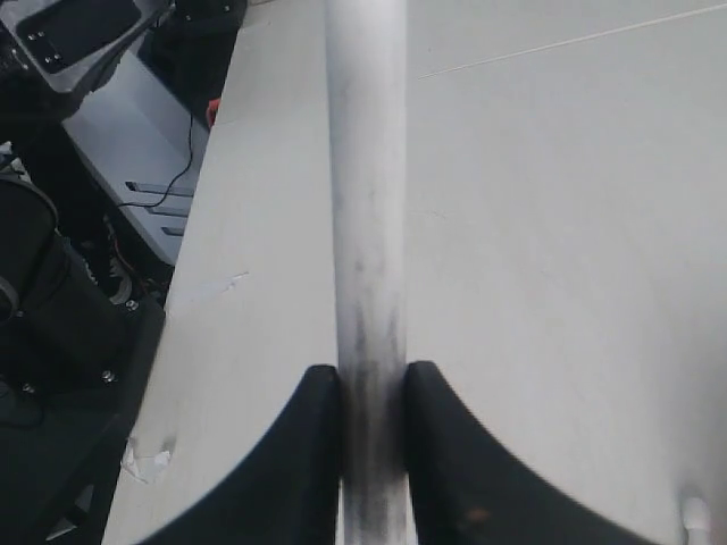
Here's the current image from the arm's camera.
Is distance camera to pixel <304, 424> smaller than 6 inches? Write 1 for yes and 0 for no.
1
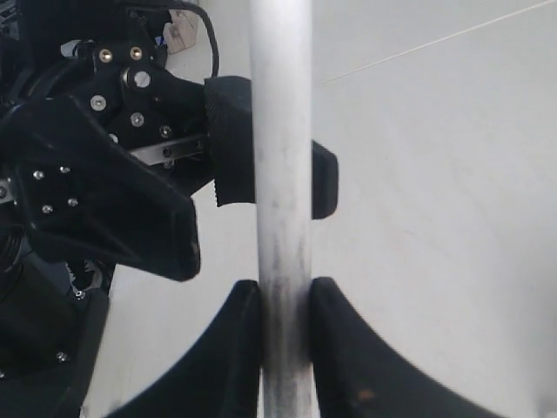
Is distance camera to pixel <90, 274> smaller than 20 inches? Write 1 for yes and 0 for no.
0
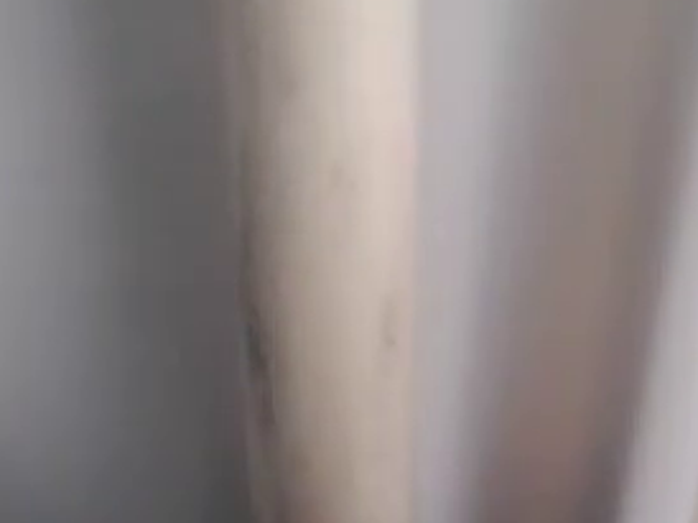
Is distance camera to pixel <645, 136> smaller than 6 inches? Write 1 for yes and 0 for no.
1
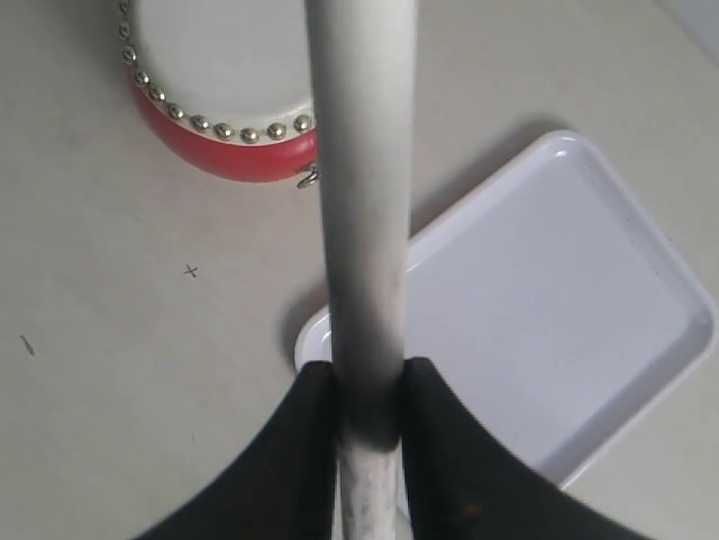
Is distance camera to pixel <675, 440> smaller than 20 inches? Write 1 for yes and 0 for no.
1
